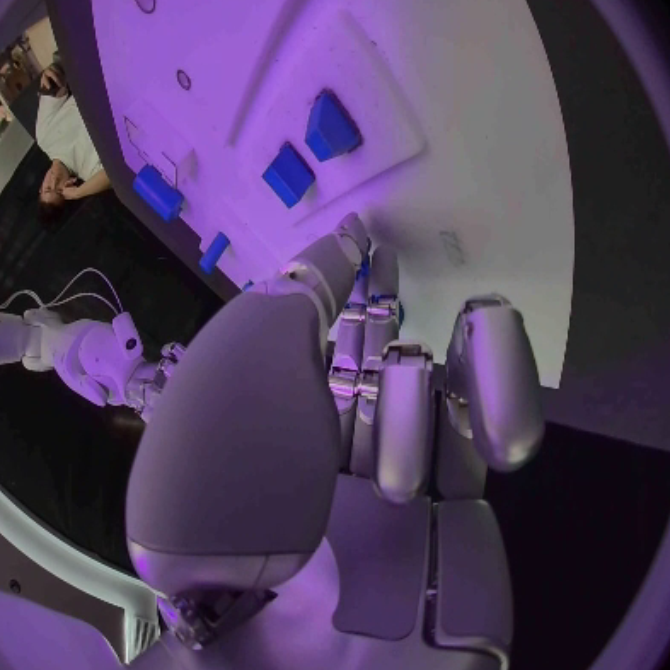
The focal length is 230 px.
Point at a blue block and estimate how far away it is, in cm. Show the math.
Position in the image: (287, 174)
Opposite edges: (275, 159), (303, 193)
Size in pixels = √((303 − 275)² + (193 − 159)²) = 44 px
True size ≈ 2.0 cm
Distance = focal length × true size / size in pixels = 230 × 2.0 / 44 = 10.5 cm
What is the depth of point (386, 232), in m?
0.124
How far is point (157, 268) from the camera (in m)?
1.003
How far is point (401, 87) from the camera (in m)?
0.062
